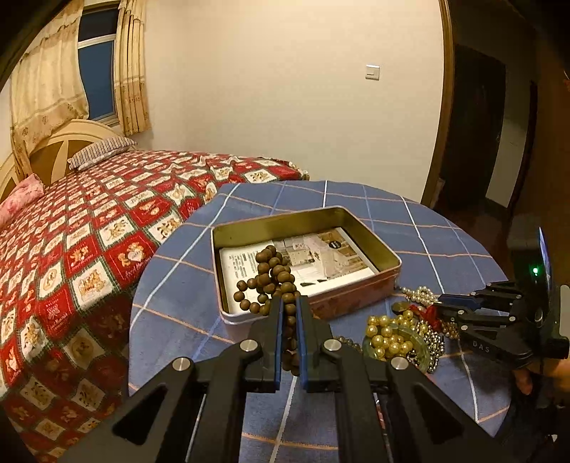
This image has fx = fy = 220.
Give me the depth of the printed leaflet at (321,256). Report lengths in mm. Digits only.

304

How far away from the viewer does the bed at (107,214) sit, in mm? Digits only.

393

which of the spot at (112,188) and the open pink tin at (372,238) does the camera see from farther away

spot at (112,188)

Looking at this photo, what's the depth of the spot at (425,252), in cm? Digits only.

31.2

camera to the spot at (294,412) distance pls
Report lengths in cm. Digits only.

13.9

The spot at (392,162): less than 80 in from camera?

yes

